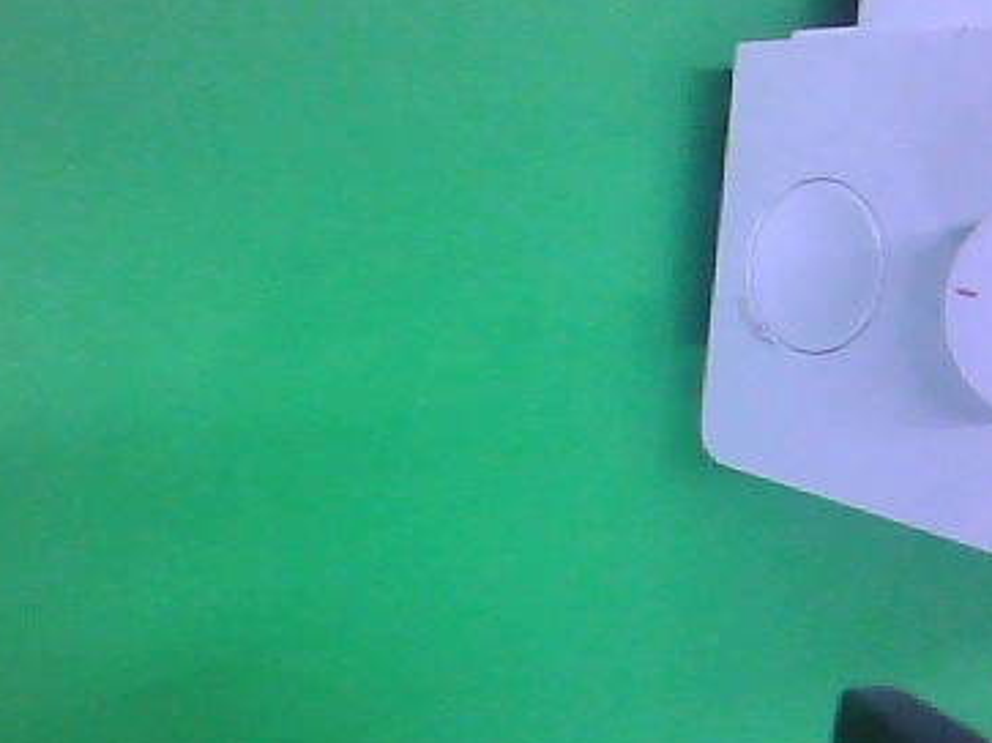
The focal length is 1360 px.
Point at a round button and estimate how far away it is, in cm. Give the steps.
Pixel: (813, 277)
Opposite edges: (814, 181), (814, 351)
Size in pixels = 351 - 181 = 170 px
True size ≈ 3.3 cm
Depth = focal length · true size / size in pixels = 1360 · 3.3 / 170 = 26.4 cm
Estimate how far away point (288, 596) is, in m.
0.29
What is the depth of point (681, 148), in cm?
30.5
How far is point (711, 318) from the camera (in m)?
0.30
